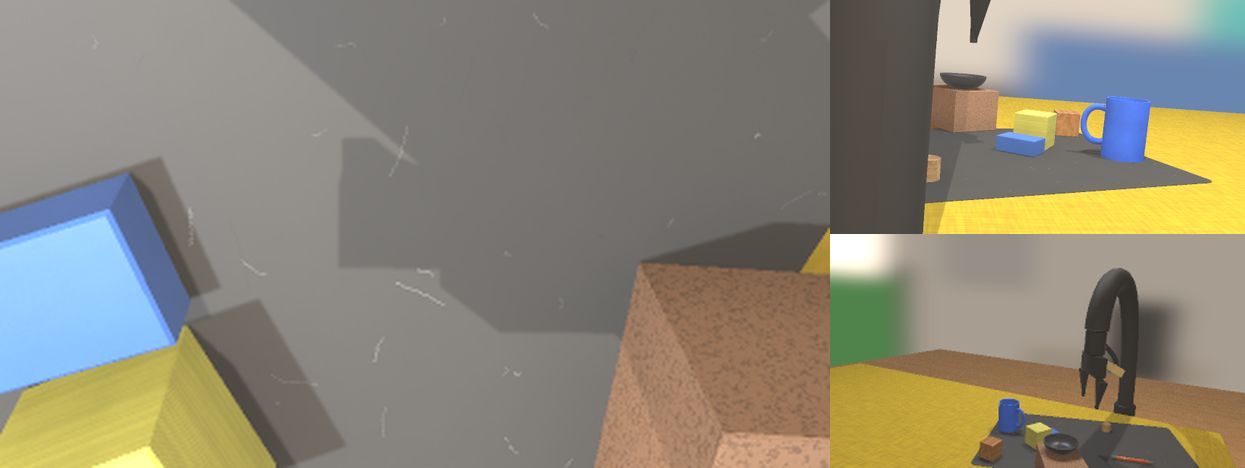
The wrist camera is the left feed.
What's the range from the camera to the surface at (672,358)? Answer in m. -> In this image, the depth of the surface at (672,358) is roughly 0.240 metres.
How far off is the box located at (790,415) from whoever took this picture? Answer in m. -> The box located at (790,415) is at a depth of 0.215 metres.
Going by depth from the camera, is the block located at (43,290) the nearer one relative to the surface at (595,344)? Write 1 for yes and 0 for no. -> 1
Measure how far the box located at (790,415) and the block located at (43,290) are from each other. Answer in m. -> Measured point to point, the box located at (790,415) and the block located at (43,290) are 0.175 metres apart.
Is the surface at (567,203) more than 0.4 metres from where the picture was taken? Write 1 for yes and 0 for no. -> 0
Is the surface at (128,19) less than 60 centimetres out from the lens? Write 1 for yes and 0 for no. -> 1
